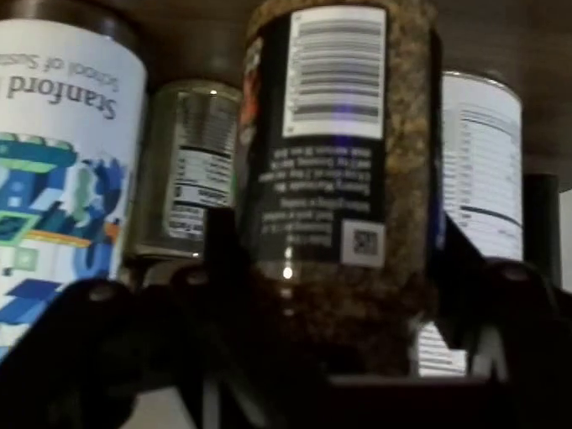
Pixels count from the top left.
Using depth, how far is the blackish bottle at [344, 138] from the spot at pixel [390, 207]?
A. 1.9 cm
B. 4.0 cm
A. 1.9 cm
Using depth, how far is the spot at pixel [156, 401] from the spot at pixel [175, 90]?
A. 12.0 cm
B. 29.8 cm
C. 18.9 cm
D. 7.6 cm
B. 29.8 cm
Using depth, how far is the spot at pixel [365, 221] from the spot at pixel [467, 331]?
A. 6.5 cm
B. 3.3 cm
B. 3.3 cm
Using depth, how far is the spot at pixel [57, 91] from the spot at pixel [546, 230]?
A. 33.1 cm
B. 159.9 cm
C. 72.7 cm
A. 33.1 cm
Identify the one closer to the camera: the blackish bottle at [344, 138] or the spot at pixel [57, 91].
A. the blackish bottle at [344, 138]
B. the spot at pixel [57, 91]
A. the blackish bottle at [344, 138]
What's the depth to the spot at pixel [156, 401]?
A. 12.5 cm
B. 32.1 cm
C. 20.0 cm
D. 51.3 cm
D. 51.3 cm
